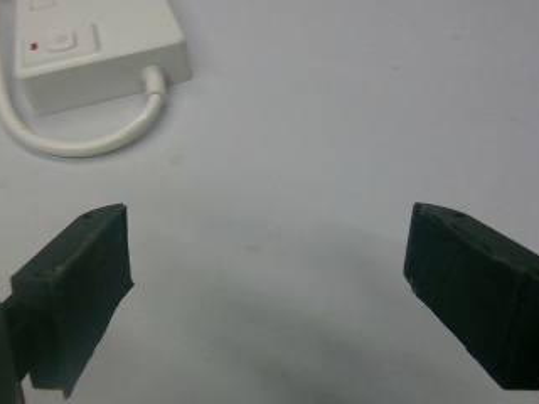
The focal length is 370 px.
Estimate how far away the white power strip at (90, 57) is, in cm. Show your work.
Actual span ≈ 8.6 cm
Edge pixels: (16, 57), (187, 57)
Span in pixels = 187 - 16 = 171 px
Depth = focal length * actual span / span in pixels = 370 * 8.6 / 171 = 18.6 cm
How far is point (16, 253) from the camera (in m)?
0.147
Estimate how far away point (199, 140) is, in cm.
17.8
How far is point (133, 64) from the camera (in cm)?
18.8
